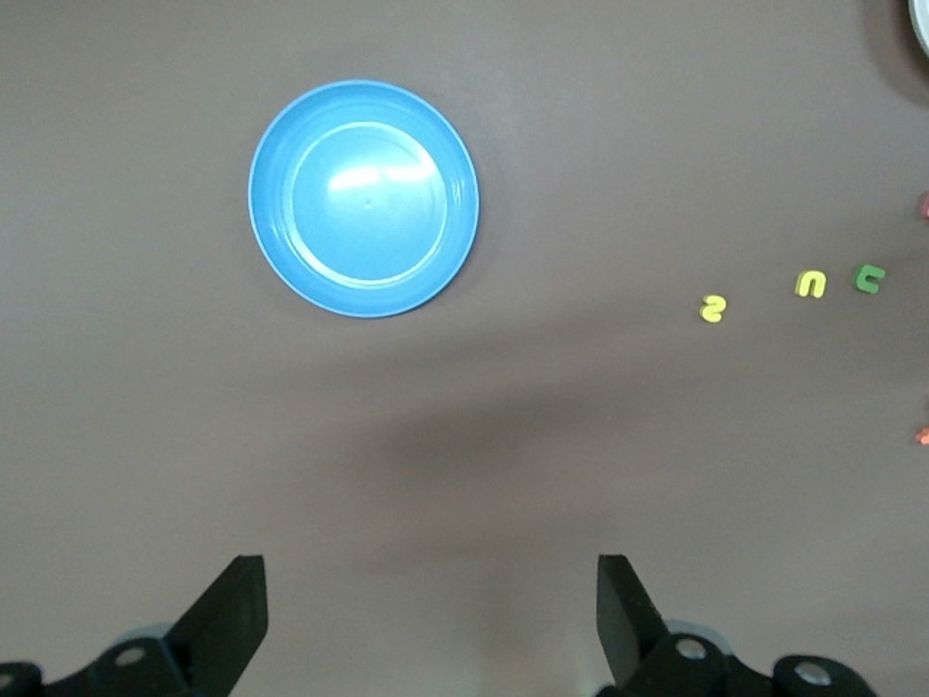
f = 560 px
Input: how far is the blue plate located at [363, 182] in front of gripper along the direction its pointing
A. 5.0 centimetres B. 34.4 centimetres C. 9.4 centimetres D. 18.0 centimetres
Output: B
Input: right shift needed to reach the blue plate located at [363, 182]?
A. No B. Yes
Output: A
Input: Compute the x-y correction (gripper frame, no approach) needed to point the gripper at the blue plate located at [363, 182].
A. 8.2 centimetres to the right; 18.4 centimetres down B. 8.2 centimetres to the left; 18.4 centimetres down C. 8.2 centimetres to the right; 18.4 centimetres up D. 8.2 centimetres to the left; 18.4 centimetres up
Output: D
